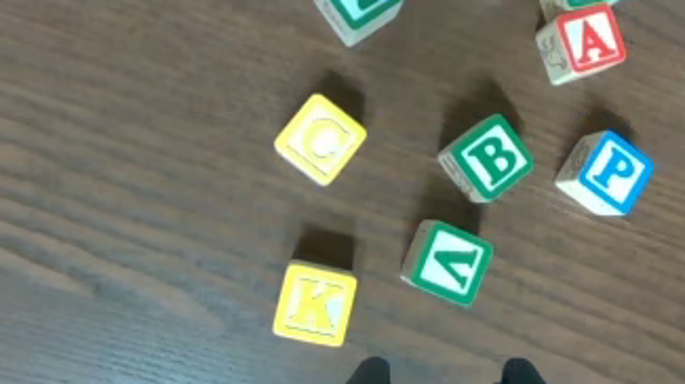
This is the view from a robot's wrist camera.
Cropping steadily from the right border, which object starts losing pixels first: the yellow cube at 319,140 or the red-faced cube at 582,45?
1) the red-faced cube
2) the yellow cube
1
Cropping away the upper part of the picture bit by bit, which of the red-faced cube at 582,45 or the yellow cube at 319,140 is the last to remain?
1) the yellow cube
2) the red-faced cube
1
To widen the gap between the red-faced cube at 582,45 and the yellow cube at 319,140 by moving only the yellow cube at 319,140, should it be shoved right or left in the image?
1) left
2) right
1
